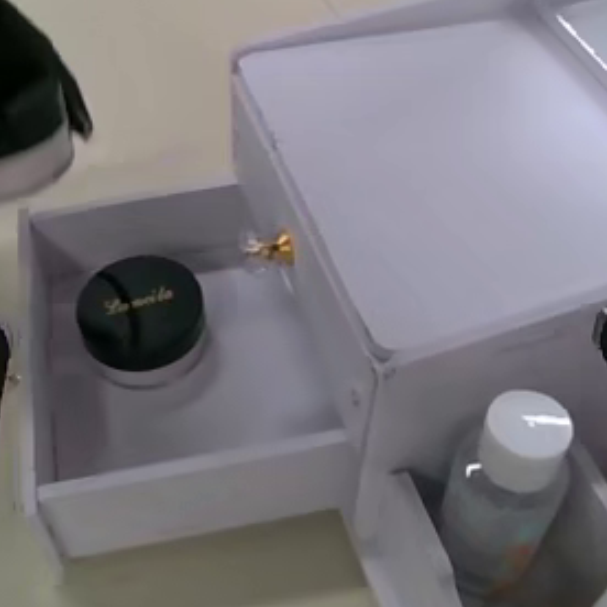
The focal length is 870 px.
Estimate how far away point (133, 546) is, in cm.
34.5
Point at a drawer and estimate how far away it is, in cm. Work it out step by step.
Pixel: (216, 423)
Opposite edges: (147, 200), (198, 532)
Span in the image = sqrt((198 - 147)^2 + (532 - 200)^2) = 336 px
Real span: about 14.1 cm
Distance = focal length * real span / span in the image = 870 * 14.1 / 336 = 36.5 cm
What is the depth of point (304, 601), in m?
0.331
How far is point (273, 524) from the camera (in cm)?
35.1
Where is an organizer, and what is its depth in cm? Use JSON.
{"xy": [460, 163], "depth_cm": 31.7}
